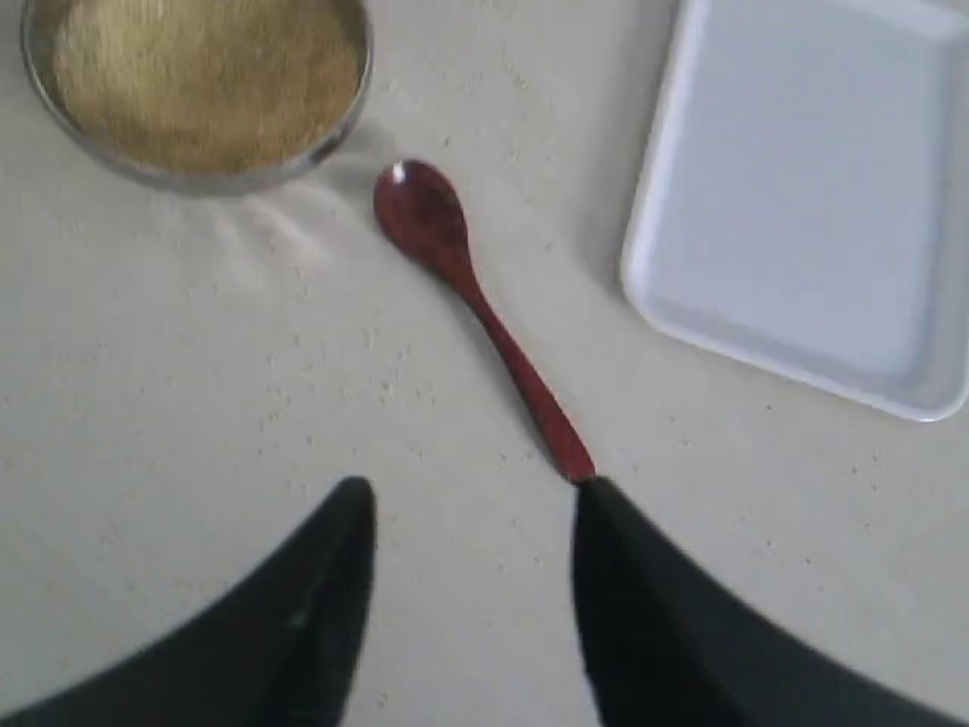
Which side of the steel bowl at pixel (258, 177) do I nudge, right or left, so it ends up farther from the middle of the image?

Right

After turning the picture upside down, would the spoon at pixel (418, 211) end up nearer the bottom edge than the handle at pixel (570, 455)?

Yes

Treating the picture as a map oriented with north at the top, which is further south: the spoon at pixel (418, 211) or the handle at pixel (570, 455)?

The handle

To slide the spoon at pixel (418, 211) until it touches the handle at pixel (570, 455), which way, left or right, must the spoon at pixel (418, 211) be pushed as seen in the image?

Right

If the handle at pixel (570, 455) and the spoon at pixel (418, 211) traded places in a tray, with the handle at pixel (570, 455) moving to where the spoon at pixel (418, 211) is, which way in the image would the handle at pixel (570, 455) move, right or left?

Left

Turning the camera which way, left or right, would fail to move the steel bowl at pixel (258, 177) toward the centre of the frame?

Right

